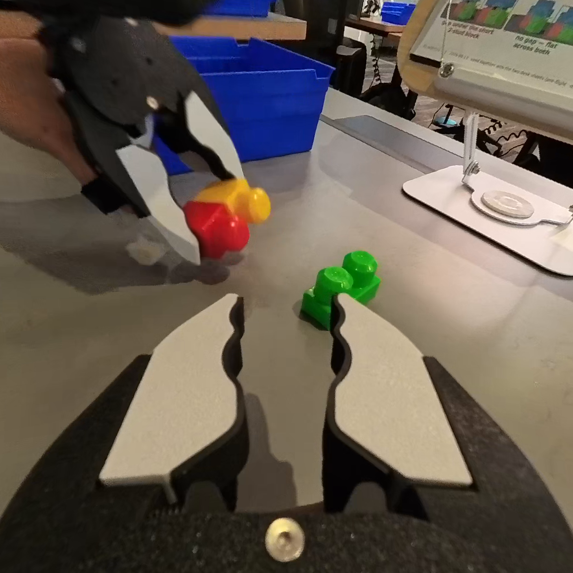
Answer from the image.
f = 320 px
- Give the depth of point x=144, y=352 relative to the camera.
1) 2.8 inches 2) 8.4 inches 3) 4.9 inches
- 2)
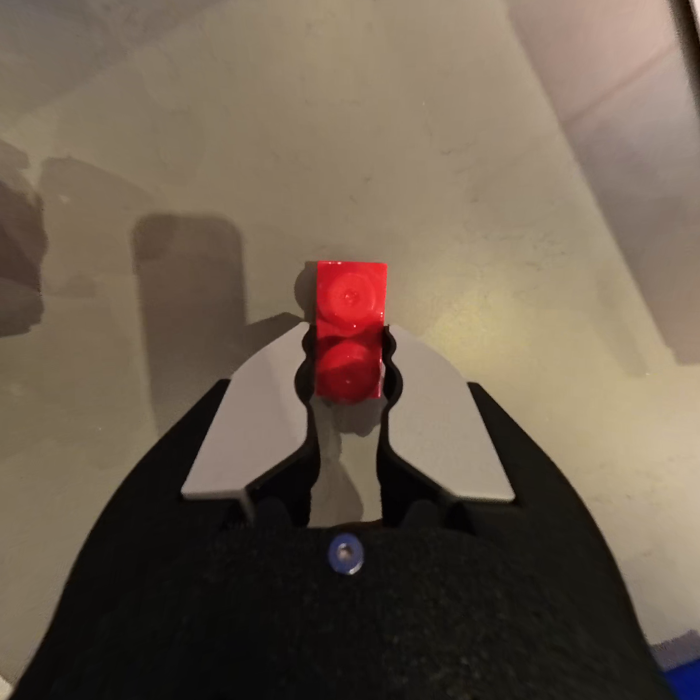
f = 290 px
- Give the depth of the two-stud red block at x=350, y=329 relative to the camera.
1) 12.5 inches 2) 4.9 inches 3) 3.0 inches 4) 7.8 inches
- 2)
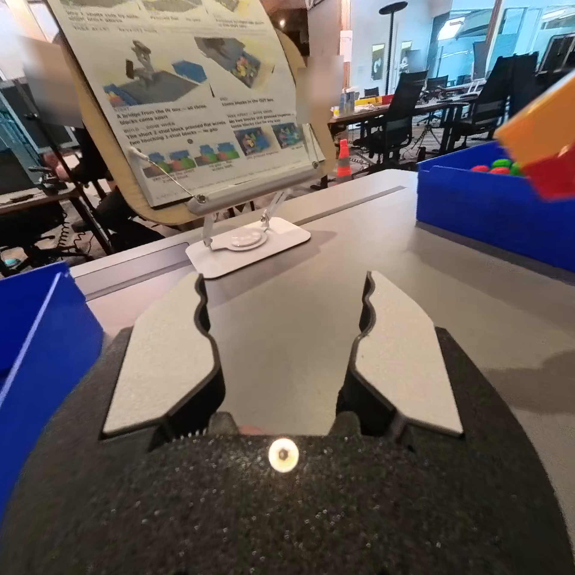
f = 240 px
- Give the depth of the yellow block at x=541, y=127 relative to the camera.
1) 24.3 inches 2) 5.9 inches 3) 12.0 inches 4) 49.1 inches
- 2)
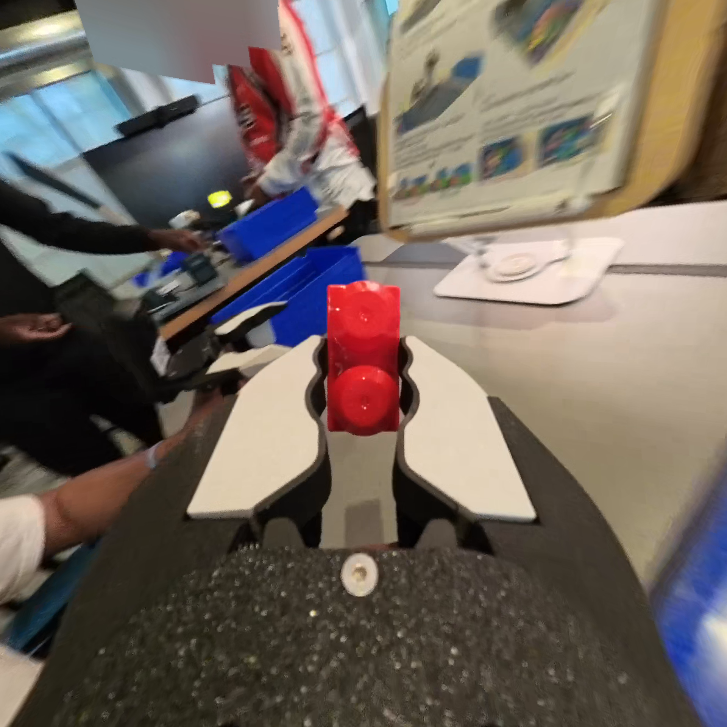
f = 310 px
- Give the depth of the board at x=511, y=118 relative to the camera.
1) 12.9 inches 2) 8.3 inches
- 1)
